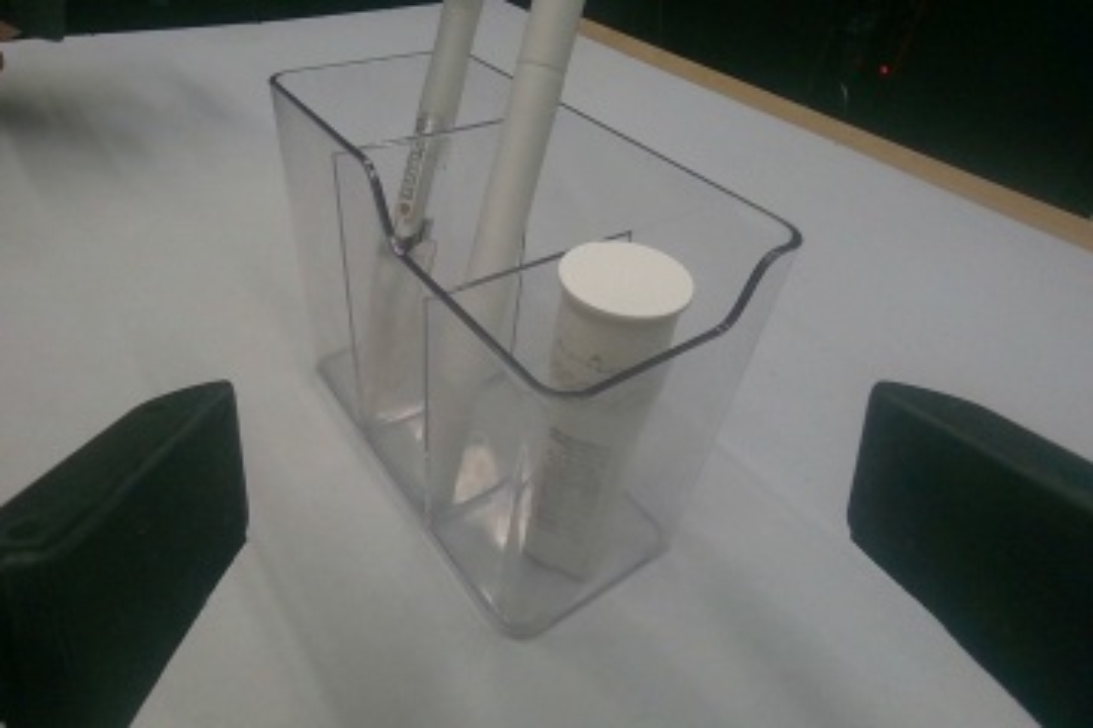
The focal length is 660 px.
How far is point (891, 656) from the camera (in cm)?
16.9
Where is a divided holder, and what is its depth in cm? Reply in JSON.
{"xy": [435, 356], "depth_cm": 13.8}
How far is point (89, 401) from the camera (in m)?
0.219
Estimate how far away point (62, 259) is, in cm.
27.9
